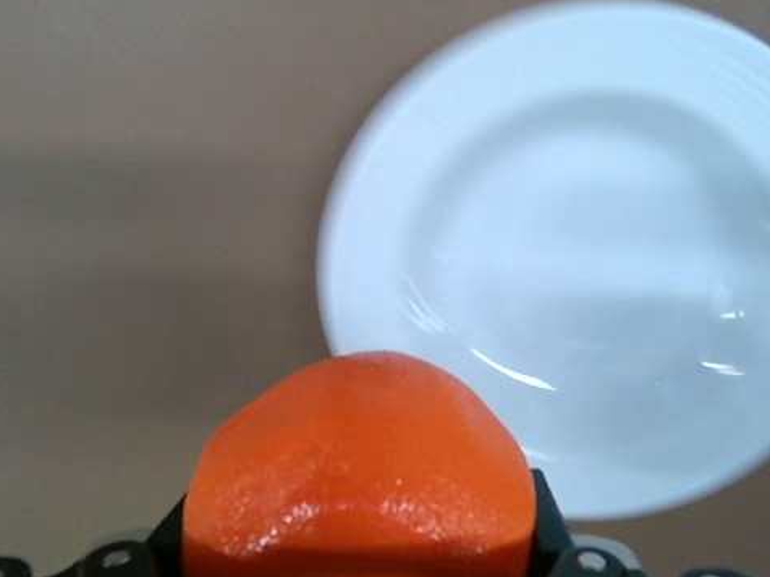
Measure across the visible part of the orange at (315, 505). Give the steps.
Physical size ≈ 6.6 cm
Edge pixels: (185, 505), (534, 505)
Apparent size = 534 - 185 = 349 px
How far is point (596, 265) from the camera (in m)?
0.28
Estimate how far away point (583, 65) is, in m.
0.23
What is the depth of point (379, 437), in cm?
11.5
